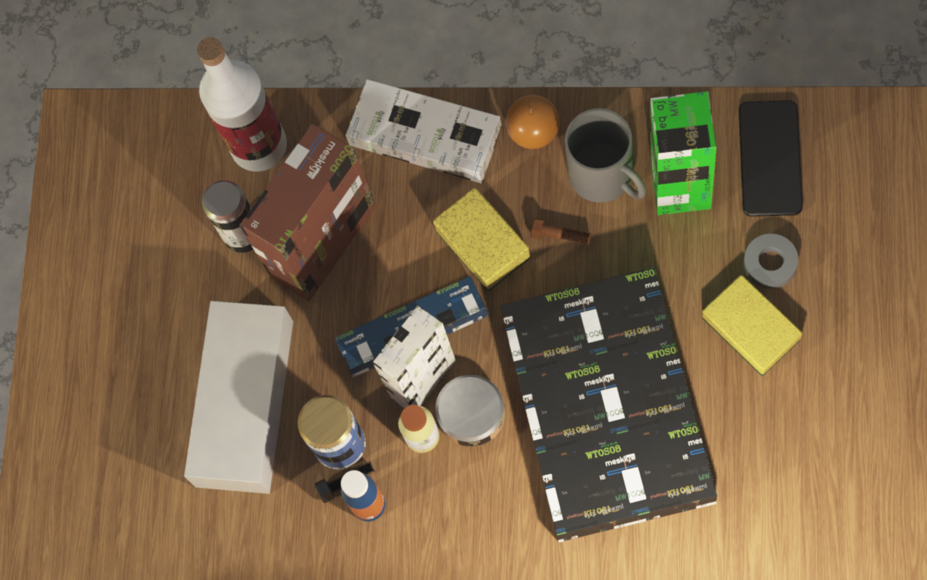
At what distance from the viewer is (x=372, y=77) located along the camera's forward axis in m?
3.583

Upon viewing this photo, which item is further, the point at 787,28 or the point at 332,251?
the point at 787,28

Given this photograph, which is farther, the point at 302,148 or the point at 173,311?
the point at 173,311

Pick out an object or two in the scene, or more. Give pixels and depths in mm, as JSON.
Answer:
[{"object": "bolt", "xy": [557, 232], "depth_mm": 2467}, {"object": "can", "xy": [227, 213], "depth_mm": 2393}]

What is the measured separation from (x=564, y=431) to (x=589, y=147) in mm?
392

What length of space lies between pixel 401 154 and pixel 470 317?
241 mm

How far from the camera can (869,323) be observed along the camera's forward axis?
241.4 cm

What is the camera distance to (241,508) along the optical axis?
2416 mm

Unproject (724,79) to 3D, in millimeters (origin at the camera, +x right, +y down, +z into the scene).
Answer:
(474, -382, 3518)

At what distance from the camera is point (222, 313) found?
242.6cm

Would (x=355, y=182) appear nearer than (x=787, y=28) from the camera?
Yes

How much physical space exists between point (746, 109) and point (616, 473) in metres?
0.518

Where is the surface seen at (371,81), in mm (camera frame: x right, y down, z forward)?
(-120, -272, 2536)

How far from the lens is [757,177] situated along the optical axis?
8.128 feet

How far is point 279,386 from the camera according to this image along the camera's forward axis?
2432 mm

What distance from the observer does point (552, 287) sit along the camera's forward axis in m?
2.466

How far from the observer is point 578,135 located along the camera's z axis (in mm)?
2464

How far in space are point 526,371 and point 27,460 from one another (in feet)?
2.115
